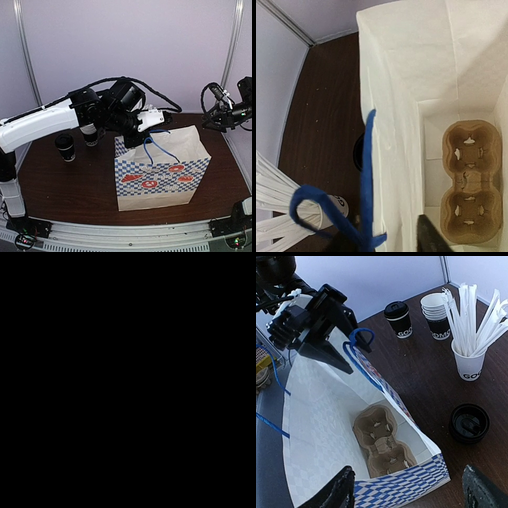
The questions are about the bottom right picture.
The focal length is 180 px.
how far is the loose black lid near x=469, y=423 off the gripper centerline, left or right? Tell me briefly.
5.5 inches to the right, approximately.

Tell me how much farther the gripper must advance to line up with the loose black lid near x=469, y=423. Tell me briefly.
Something like 9.6 inches.

